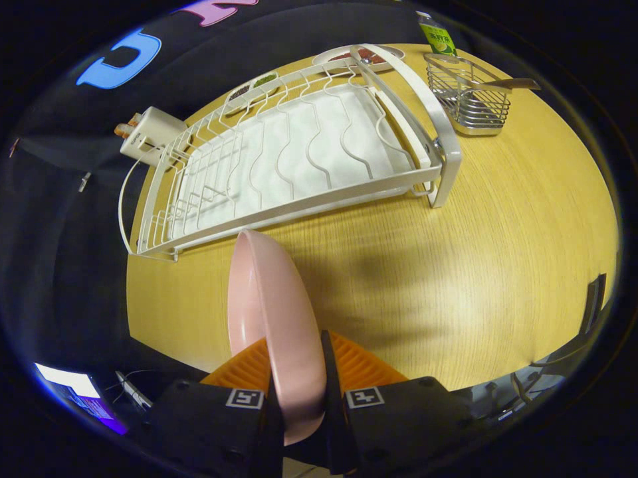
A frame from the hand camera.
[request] Work out how far the desk at (473, 265) is from the camera's viewpoint. Tell me briefly.
[reply] About 147 mm.
[request] Does the dish rack at (287, 166) appear deeper in the image than pixel (472, 328)?
[reply] Yes.
[request] Give me the range from the camera to pixel (400, 366). Tell me briefly.
[reply] Pixel (400, 366) sits about 149 mm away.
[request] From the camera, how far is pixel (172, 294)? Tell me briefly.
[reply] Roughly 290 mm from the viewpoint.
